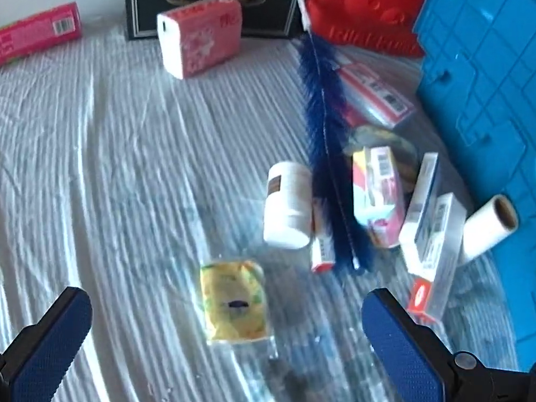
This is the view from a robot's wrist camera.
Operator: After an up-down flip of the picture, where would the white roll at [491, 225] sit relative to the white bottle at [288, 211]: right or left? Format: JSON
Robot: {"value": "right"}
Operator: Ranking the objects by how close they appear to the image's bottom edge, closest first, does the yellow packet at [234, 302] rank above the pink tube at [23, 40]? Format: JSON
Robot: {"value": "yes"}
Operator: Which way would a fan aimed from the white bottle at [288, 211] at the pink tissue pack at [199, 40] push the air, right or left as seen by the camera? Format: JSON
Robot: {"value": "left"}
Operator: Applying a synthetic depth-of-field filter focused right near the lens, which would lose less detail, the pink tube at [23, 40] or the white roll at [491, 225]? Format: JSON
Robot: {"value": "the white roll"}
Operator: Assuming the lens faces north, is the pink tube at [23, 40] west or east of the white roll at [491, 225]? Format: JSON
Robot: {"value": "west"}
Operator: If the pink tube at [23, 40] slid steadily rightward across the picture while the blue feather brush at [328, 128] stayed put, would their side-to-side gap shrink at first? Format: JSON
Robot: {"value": "yes"}
